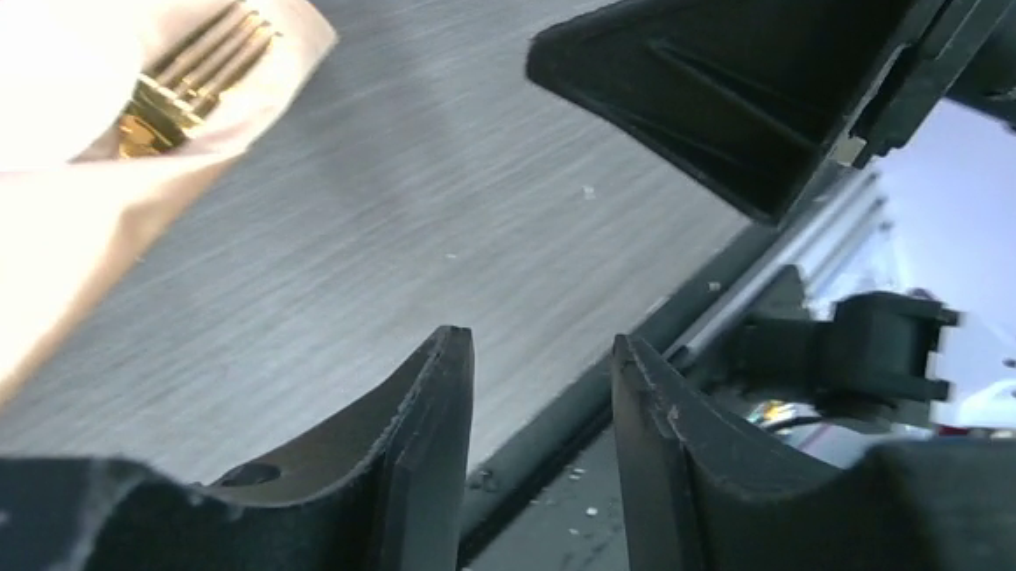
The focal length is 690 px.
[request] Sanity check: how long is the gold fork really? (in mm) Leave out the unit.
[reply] 76
